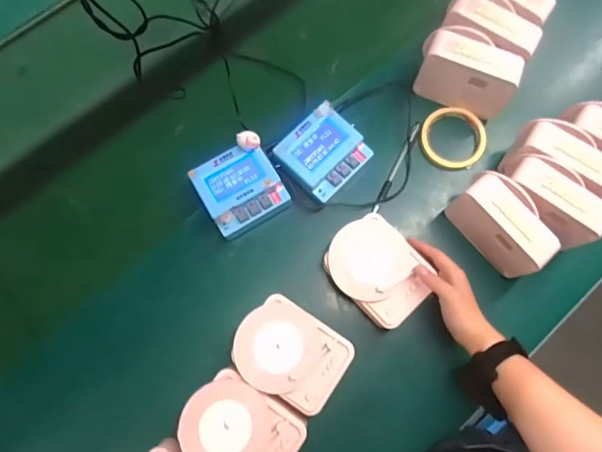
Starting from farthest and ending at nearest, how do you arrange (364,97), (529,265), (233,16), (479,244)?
1. (233,16)
2. (364,97)
3. (479,244)
4. (529,265)

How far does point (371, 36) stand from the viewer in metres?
0.678

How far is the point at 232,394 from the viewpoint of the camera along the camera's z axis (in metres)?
0.500

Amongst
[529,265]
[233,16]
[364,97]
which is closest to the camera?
[529,265]

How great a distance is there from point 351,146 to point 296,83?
156 millimetres

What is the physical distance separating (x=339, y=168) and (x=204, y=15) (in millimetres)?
336

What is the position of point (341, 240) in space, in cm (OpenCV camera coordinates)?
(5.3, 1.7, 53.0)

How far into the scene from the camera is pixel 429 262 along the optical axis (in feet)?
1.735

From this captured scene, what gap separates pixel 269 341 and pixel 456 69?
418 millimetres

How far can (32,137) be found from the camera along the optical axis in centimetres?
73.9

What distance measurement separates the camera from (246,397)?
0.499 m

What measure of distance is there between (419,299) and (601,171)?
0.269 metres

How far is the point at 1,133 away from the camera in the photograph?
72.3 cm

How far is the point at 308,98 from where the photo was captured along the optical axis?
2.035 feet

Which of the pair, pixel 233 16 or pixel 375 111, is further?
pixel 233 16

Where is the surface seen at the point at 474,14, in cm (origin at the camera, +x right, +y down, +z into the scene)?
(22.7, -27.6, 53.6)

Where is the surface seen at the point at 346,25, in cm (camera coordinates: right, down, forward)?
(7.6, -33.0, 69.3)

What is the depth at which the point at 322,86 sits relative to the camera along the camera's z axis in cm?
63.4

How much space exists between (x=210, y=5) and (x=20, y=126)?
0.370 m

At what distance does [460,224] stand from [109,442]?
70.9 cm

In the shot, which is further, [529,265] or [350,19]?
[350,19]

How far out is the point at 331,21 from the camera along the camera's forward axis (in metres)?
0.696

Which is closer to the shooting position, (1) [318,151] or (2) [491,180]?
(2) [491,180]
